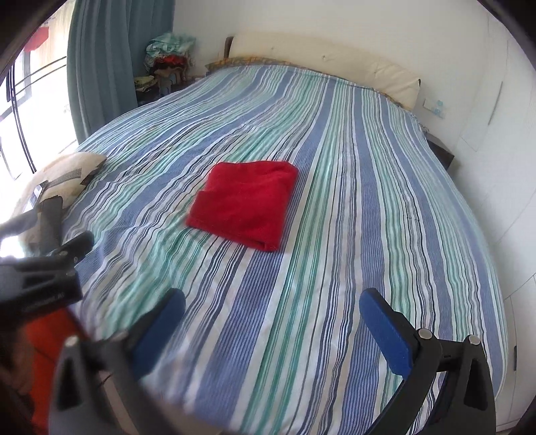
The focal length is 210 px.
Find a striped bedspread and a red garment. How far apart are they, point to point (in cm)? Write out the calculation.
Striped bedspread: pixel (352, 218), depth ≈ 44.6 cm
Red garment: pixel (246, 202), depth ≈ 41.9 cm
Gap in the image plane ≈ 23.6 cm
Depth gap = 44.6 - 41.9 = 2.7 cm
Total distance = √(gap in the image plane² + depth gap²) = √(23.6² + 2.7²) = 23.8 cm
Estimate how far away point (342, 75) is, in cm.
120.3
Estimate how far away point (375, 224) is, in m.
0.44
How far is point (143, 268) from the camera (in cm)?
30.9
